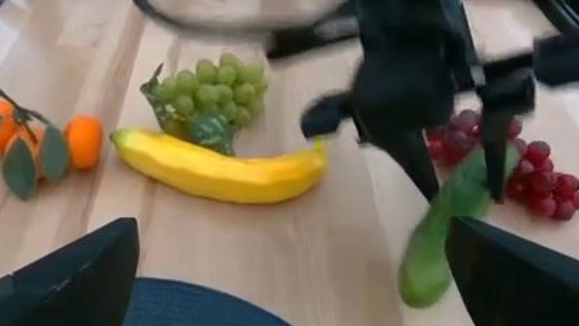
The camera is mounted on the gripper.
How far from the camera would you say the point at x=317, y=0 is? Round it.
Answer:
Approximately 61cm
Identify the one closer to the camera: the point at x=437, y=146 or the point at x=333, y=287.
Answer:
The point at x=333, y=287
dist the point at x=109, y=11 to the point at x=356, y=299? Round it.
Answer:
Approximately 44cm
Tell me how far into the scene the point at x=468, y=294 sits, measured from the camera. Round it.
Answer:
Approximately 10cm
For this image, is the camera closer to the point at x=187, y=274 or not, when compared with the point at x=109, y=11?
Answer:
Yes
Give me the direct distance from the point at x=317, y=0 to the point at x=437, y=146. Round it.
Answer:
Approximately 29cm
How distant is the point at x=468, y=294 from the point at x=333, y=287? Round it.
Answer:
Approximately 24cm
